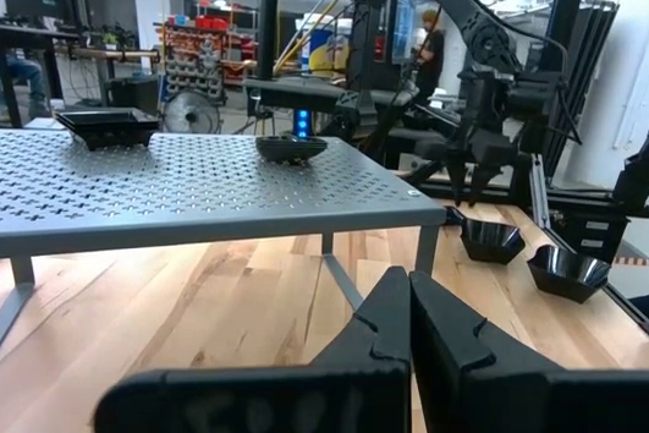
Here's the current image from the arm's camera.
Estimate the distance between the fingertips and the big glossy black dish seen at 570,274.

449 millimeters

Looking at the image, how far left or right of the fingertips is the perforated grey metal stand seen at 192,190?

left by 128 millimeters

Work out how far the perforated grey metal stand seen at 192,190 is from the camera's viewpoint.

252 millimeters

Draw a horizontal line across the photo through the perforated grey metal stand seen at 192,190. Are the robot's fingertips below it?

yes

